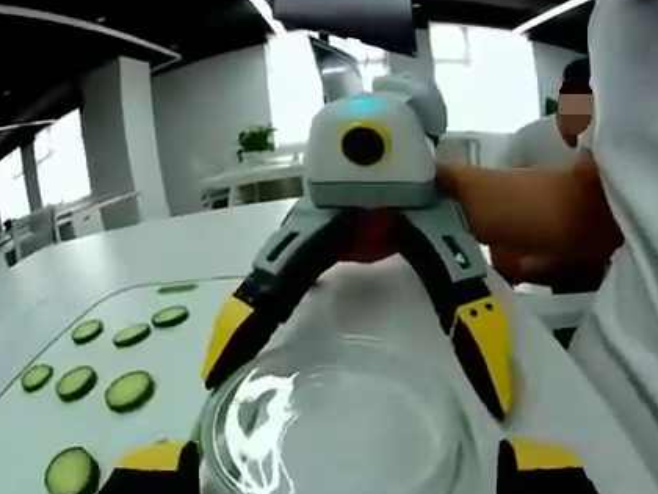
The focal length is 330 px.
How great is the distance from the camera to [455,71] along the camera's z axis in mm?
3972

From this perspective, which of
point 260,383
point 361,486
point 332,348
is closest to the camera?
point 361,486

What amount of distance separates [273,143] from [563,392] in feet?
10.516

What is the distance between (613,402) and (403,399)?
12.0 centimetres

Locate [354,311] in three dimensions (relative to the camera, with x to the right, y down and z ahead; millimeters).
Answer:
(18, 46, 233)

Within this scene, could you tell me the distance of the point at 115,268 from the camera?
0.412 m

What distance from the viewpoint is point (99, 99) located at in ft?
10.908

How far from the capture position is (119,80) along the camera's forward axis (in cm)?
322.9

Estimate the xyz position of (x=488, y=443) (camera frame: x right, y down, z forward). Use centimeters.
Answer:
(6.6, 8.1, 10.9)

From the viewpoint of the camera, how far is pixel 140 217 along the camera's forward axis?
3.620 metres

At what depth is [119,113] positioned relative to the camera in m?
3.349

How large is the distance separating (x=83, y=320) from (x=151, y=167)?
439.0cm

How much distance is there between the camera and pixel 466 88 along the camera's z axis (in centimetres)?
401.0

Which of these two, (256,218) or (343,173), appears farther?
(256,218)

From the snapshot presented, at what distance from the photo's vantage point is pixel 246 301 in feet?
0.547

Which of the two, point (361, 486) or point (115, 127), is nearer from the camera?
point (361, 486)

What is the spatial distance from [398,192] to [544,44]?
556.7 cm

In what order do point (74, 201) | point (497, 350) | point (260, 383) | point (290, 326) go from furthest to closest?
point (74, 201)
point (290, 326)
point (260, 383)
point (497, 350)

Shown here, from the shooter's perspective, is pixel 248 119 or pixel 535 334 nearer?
pixel 535 334

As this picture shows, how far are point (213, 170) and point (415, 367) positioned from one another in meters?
4.833

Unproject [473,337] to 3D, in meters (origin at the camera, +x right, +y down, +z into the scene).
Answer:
(0.065, 0.040, 0.134)

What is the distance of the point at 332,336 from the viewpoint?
0.206 metres

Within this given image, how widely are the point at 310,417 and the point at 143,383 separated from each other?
0.100 metres
